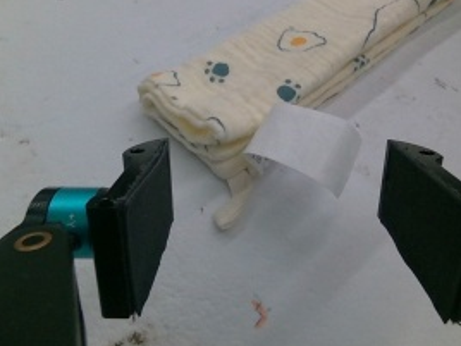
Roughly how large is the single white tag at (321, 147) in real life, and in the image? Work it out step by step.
Real size ≈ 4.3 cm
Endpoints: (265, 120), (353, 163)
Size in pixels = √((353 − 265)² + (163 − 120)²) = 98 px
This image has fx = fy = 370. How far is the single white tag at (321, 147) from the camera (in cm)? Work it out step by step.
Distance = focal length × real size / size in pixels = 370 × 4.3 / 98 = 16.2 cm
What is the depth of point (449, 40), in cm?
27.7
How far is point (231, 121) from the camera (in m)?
0.18
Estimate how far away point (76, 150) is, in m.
0.20
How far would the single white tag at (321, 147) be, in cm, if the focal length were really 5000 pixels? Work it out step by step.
Distance = focal length × real size / size in pixels = 5000 × 4.3 / 98 = 219.4 cm
